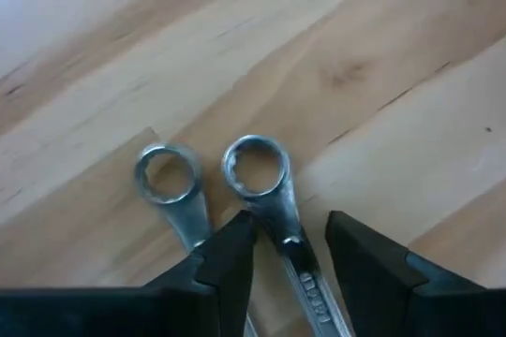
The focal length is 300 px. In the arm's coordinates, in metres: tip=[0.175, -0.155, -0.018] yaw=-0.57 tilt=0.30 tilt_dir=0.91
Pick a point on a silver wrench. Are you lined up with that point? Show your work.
Silver wrench: pixel (182, 207)
Spot straight below the gripper: (293, 224)
Error right in the image ≈ -0.038 m
Error up in the image ≈ 0.008 m
Image right, in the arm's axes = (cos(yaw), sin(yaw)) = (cos(-0.57), sin(-0.57)) = (0.842, -0.540)
Image up, in the arm's axes = (-sin(yaw), cos(yaw)) = (0.540, 0.842)
Move = error right × image right + error up × image up = -0.038 × (0.842, -0.540) + 0.008 × (0.540, 0.842) = (-0.028, 0.027) m
Target = tip + move = (0.175, -0.155) + (-0.028, 0.027) = (0.147, -0.128) m
Distance to move = √((-0.028)² + 0.027²) = 0.039 m
Lined up (within 0.02 m)? 0.039 ≥ 0.02, so no
